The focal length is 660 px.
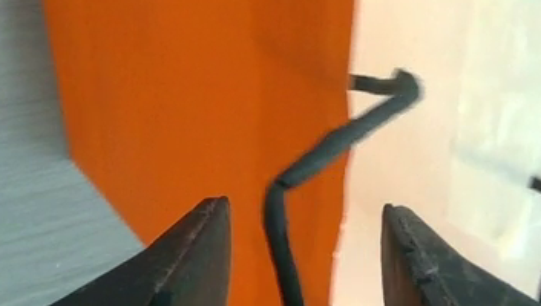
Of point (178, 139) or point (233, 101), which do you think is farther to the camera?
point (178, 139)

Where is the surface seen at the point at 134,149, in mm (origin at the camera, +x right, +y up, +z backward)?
(-64, 2, -319)

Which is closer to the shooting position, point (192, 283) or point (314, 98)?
point (192, 283)

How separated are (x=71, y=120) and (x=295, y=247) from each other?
0.234m

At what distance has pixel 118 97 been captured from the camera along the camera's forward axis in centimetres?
31.9

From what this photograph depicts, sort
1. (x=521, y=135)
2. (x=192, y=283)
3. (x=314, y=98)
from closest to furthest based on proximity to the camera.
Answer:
(x=192, y=283)
(x=314, y=98)
(x=521, y=135)

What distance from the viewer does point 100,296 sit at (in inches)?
3.55

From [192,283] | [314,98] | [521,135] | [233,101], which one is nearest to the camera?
[192,283]

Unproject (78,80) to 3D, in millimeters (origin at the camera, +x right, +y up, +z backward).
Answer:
(-103, 40, -364)

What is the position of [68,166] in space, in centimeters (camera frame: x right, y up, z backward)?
(-12.7, -0.8, -42.8)

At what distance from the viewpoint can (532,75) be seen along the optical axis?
247 millimetres

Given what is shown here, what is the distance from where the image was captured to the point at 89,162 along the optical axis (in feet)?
1.274

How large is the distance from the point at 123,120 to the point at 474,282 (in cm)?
25.2

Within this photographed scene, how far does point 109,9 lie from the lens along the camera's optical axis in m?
0.295

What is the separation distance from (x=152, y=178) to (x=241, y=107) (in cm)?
10.1

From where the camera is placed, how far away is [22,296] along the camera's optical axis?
44.5 cm

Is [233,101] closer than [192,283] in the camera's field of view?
No

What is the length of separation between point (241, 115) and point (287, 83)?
32 millimetres

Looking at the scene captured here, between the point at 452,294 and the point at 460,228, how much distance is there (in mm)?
216

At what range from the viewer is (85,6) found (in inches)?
12.62

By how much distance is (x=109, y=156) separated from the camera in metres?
0.356

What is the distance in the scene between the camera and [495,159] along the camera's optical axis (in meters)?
0.272

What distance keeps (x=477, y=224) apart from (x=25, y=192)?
274 mm
